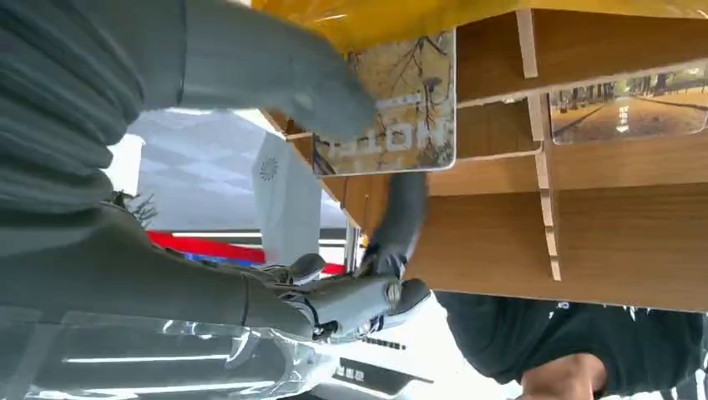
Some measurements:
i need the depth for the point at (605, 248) The point at (605, 248) sits about 18.4 cm away.
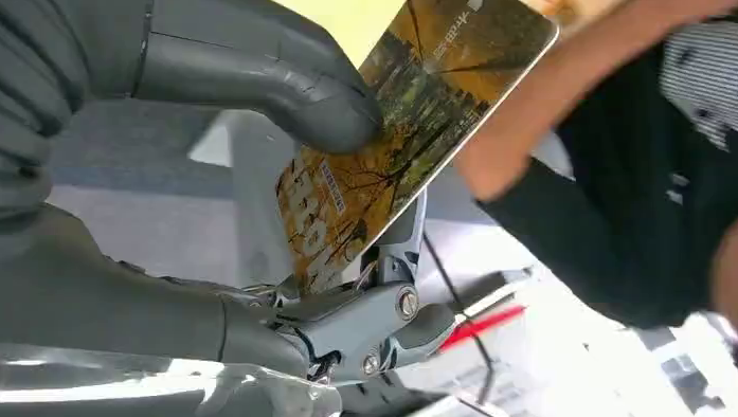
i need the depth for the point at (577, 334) The point at (577, 334) sits about 474.8 cm away.
